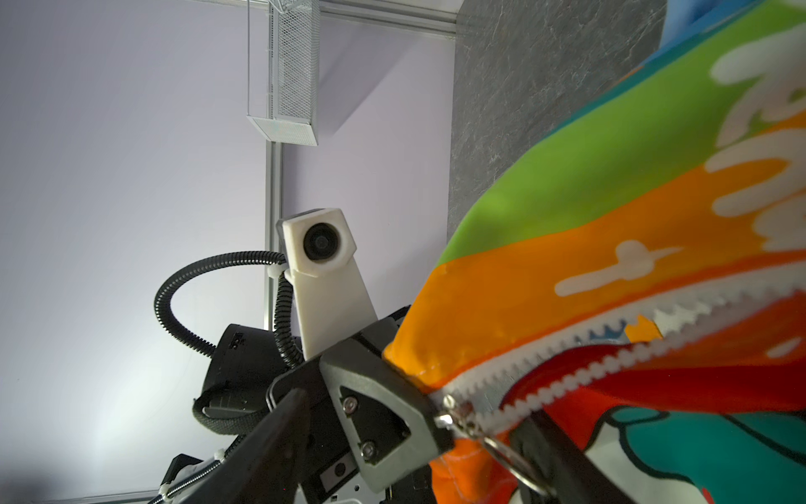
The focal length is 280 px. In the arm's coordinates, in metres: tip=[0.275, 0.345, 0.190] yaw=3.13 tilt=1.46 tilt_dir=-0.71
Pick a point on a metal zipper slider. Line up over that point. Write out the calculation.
Metal zipper slider: at (454, 418)
Where the gripper would land: (419, 403)
Gap right in the image: about 0.010 m
Gap up in the image: about -0.003 m
Image right, in the arm's axes = (cos(yaw), sin(yaw)) = (cos(3.13), sin(3.13)) = (-1.000, 0.012)
Image up, in the arm's axes = (-sin(yaw), cos(yaw)) = (-0.012, -1.000)
Move = gap right * image right + gap up * image up = 0.010 * (-1.000, 0.012) + (-0.003) * (-0.012, -1.000) = (-0.010, 0.003) m
New position = tip + move = (0.275, 0.345) + (-0.010, 0.003) = (0.265, 0.348) m
Length of the move = sqrt((-0.010)^2 + 0.003^2) = 0.010 m
Lined up to begin with (within 0.02 m)? 0.010 < 0.02, so yes
